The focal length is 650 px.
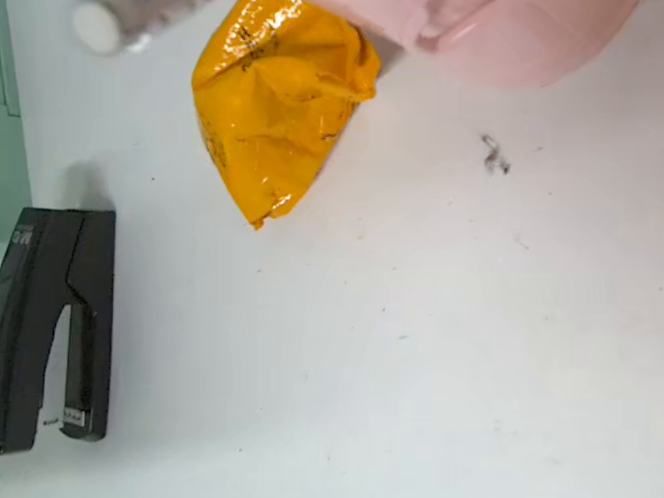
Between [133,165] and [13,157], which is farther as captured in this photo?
[13,157]

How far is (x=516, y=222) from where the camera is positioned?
211 millimetres

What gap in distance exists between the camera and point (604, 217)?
0.193 metres

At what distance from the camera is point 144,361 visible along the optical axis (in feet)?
1.058

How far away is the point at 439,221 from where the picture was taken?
0.229 metres

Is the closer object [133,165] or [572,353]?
[572,353]

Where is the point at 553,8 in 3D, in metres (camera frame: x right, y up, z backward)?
(0.056, 0.057, -0.154)

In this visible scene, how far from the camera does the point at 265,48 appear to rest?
0.216 meters

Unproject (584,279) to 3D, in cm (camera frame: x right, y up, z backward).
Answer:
(8.1, -0.9, -19.8)

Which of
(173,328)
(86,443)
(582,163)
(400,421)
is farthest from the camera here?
(86,443)

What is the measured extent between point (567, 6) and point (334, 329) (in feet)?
0.475

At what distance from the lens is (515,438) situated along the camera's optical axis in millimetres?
214

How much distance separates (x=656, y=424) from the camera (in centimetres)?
18.6

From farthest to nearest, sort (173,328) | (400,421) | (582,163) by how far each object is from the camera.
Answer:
(173,328)
(400,421)
(582,163)

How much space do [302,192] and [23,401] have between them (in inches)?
6.02

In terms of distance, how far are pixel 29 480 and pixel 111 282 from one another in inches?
4.39

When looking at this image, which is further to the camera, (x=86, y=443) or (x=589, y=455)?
(x=86, y=443)

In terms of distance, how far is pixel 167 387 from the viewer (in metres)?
0.313

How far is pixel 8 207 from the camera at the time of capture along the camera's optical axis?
1.223ft

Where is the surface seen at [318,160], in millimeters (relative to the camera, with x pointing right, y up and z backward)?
(-3, 31, -244)

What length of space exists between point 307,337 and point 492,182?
95 mm

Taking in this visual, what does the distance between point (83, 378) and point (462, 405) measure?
7.44 inches
